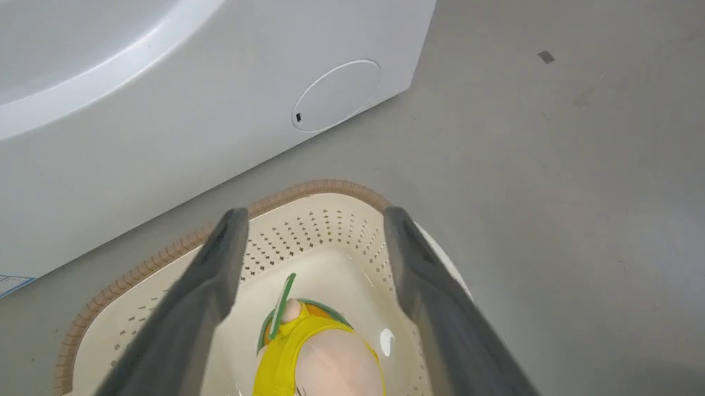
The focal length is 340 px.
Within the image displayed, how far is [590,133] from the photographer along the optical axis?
48.1 centimetres

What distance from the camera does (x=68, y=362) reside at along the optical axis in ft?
0.78

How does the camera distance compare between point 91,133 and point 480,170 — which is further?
point 480,170

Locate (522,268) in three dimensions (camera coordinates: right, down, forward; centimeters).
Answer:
(19.9, 8.4, 42.0)

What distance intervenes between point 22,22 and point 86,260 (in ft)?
1.11

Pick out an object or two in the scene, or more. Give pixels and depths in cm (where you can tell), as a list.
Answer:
- plush toy (326, 374)
- basket (312, 189): 28.8 cm

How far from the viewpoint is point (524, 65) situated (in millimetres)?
518

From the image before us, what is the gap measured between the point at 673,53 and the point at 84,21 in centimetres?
73.6

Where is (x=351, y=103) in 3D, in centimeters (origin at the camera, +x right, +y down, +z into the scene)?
(-0.3, -11.1, 40.4)

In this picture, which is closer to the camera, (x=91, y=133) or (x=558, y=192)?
(x=91, y=133)

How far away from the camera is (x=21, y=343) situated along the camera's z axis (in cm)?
38.2

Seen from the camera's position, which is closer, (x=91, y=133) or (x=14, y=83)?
(x=14, y=83)

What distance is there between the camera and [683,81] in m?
0.51

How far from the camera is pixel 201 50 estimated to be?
23.6cm

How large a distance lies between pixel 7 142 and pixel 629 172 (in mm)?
654

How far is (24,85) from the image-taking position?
8.12 inches

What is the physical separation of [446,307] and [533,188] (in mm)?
438

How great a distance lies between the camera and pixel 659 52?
20.71 inches
